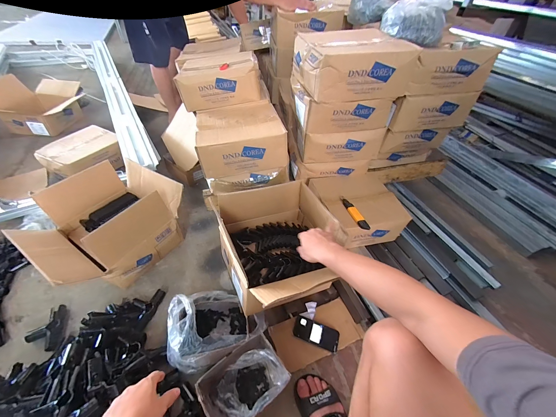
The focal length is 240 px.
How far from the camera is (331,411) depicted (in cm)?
60.0

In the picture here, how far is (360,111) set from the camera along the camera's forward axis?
82.4 centimetres

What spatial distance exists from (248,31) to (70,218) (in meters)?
1.425

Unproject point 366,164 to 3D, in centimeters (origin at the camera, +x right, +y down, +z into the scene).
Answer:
(39.2, -19.6, 105.3)

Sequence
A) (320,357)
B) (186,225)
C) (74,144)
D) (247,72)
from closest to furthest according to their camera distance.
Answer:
(320,357), (247,72), (186,225), (74,144)

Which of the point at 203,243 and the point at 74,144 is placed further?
the point at 74,144

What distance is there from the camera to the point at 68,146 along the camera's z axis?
1242 millimetres

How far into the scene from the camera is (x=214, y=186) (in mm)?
954

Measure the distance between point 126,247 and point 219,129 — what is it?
525mm

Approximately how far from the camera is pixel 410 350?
351 millimetres

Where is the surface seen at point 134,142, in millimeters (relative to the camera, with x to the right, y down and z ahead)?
(-716, -331, 1188)

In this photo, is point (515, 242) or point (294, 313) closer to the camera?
point (294, 313)

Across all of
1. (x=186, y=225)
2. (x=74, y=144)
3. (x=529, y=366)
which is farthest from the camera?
(x=74, y=144)

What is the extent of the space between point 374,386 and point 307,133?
2.432 feet

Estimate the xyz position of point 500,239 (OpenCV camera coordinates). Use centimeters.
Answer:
(105.0, 14.6, 112.0)

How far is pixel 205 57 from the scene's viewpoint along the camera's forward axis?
116.8 centimetres

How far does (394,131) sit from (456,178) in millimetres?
750

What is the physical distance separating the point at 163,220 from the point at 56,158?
2.498ft

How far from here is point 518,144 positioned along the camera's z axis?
1700 mm

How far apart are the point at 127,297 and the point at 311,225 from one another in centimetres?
69.6

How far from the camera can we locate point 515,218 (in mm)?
1173

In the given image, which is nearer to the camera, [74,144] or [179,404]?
[179,404]

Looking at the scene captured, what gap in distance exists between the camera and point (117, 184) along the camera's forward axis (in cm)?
99.8
